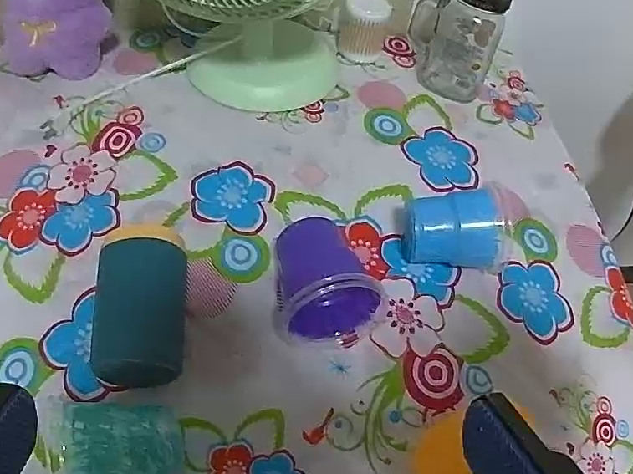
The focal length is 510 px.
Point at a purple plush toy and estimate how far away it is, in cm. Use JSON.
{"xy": [57, 22], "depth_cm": 50.5}
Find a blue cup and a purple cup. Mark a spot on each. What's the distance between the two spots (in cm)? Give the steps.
Blue cup: pixel (461, 226), depth: about 37.8 cm
Purple cup: pixel (345, 305), depth: about 38.1 cm
Gap in the image plane: about 11.1 cm
Depth gap = 38.1 - 37.8 = 0.3 cm
Straight-line distance = sqrt(gap in the image plane^2 + depth gap^2) = sqrt(11.1^2 + 0.3^2) = 11.1 cm
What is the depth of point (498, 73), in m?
0.595
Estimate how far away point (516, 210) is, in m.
0.461
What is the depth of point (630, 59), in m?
0.632
